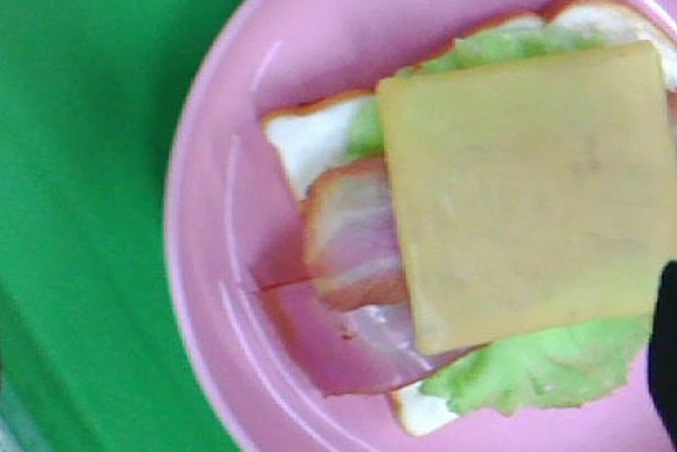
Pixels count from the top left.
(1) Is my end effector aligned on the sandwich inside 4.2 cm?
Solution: No
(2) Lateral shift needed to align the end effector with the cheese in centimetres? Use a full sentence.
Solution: Taken left-right from the claw, the cheese is located 6.5 cm right.
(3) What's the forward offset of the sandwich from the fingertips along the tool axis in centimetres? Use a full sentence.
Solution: Along where the gripper points, the separation between its tips and the sandwich is 11.8 cm.
